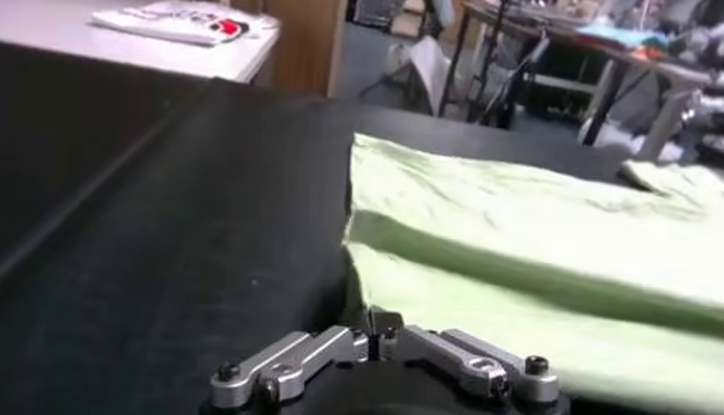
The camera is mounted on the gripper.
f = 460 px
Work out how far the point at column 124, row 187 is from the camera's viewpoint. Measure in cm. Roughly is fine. 33 cm
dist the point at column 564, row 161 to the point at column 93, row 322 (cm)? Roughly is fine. 51 cm
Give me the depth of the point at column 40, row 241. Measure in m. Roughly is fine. 0.26 m
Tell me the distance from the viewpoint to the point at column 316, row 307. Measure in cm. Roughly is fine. 26 cm
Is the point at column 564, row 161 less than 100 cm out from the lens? Yes
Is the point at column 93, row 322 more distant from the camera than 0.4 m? No
